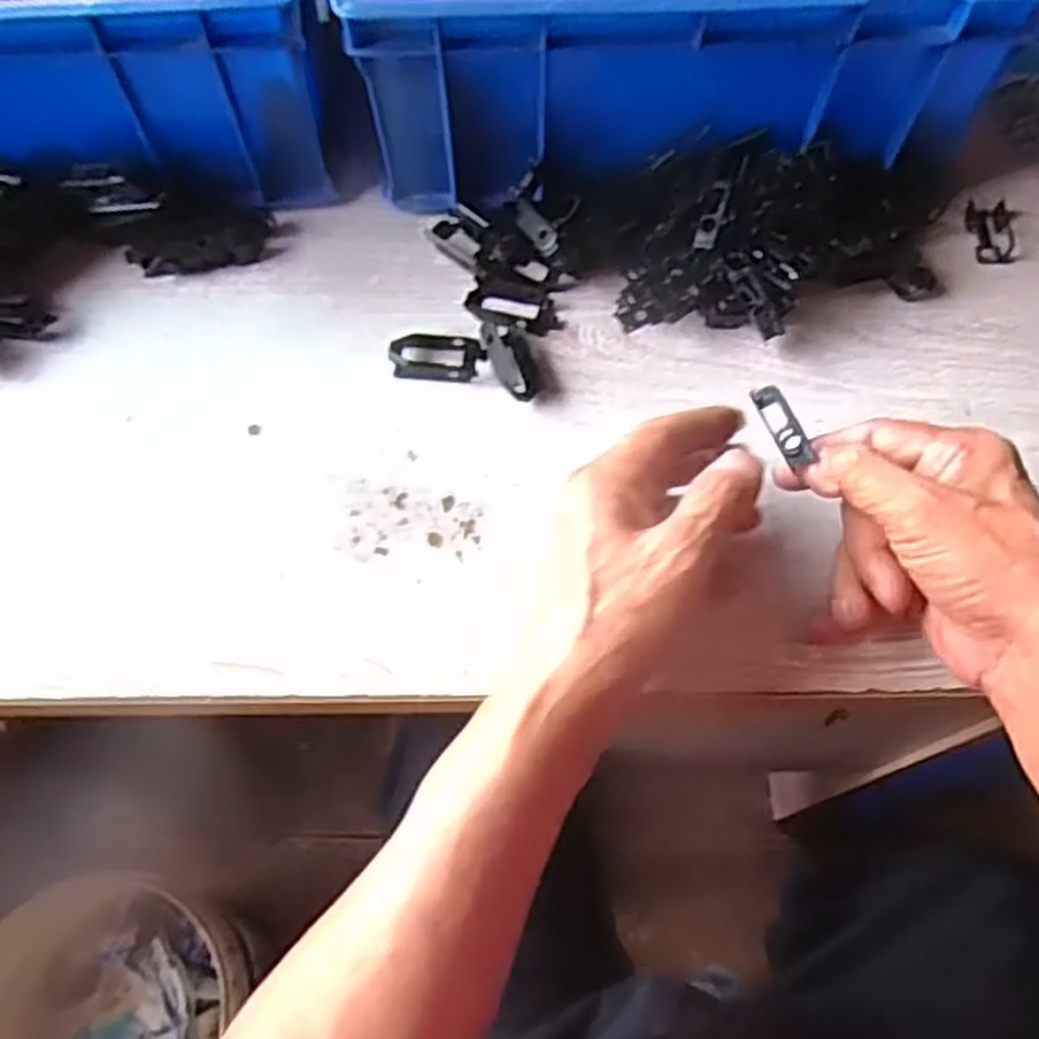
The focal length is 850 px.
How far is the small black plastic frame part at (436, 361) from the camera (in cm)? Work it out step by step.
Opposite edges: (388, 352), (485, 359)
Real span ~ 5.1 cm
Span in the image = sqrt((485 - 388)**2 + (359 - 352)**2) = 97 px
Distance = focal length * real span / span in the image = 850 * 5.1 / 97 = 44.7 cm
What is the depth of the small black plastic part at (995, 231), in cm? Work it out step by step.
Opposite edges: (1000, 199), (1000, 264)
Real span ~ 3.7 cm
Span in the image = 264 - 199 = 65 px
Distance = focal length * real span / span in the image = 850 * 3.7 / 65 = 48.4 cm
